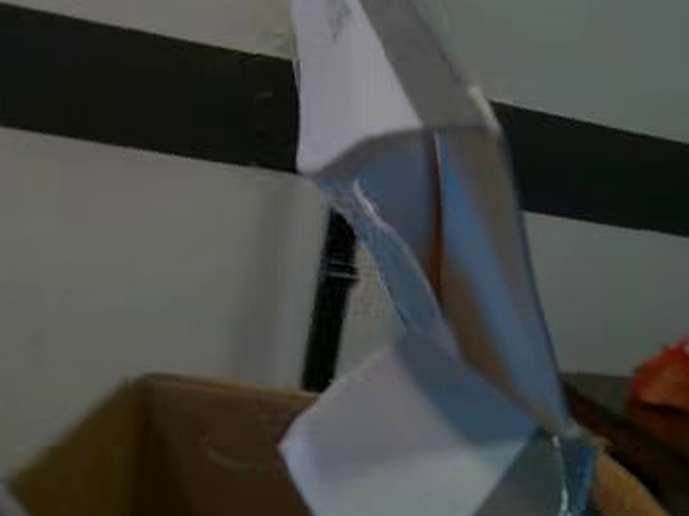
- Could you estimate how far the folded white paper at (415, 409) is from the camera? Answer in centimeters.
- About 6.5 cm from the camera.
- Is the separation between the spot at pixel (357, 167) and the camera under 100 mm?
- Yes.
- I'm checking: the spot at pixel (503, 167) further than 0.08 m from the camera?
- No.
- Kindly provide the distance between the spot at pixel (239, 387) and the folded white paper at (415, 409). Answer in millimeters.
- About 447 mm, straight-line.
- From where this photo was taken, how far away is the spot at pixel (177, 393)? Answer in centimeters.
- 50.5 cm from the camera.
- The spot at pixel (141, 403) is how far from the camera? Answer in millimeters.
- Approximately 506 mm.
